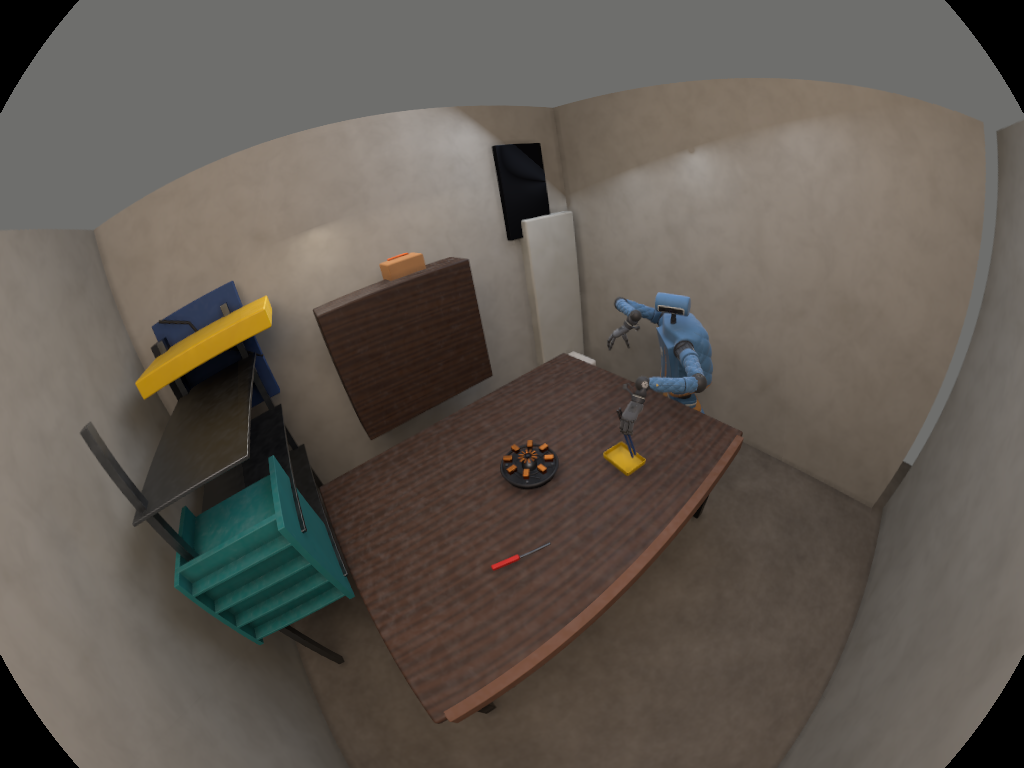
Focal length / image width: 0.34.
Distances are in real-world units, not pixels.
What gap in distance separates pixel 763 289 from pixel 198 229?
3.54 m

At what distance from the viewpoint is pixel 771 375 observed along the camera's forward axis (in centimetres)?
204.0

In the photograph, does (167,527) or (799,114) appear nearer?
(167,527)

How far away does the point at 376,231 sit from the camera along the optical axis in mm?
2025

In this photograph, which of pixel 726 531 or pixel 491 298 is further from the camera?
pixel 491 298

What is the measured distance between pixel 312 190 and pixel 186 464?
66.25 inches

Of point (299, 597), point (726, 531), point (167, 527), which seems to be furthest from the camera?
point (726, 531)

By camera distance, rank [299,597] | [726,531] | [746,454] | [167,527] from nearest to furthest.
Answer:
[167,527] < [299,597] < [726,531] < [746,454]

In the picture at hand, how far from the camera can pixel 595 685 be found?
126.7cm

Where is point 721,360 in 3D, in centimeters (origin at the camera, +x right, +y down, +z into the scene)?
(162.1, -18.2, 236.4)

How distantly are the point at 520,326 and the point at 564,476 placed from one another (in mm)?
1760

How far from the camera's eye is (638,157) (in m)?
2.10

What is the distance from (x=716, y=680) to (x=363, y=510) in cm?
206.4

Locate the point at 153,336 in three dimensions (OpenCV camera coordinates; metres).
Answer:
(-2.162, -0.287, 1.291)

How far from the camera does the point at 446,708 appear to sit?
0.78 metres

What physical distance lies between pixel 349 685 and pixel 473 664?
119.0 cm

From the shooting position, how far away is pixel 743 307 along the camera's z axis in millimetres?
2030

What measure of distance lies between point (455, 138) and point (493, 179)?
1.487ft

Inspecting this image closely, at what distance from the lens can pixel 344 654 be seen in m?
1.50

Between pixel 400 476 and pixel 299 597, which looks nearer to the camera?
pixel 299 597

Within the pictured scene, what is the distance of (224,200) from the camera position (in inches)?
52.50

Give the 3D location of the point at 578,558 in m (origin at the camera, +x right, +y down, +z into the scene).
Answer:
(0.261, 0.686, 1.238)

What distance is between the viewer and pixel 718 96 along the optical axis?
1.38 m
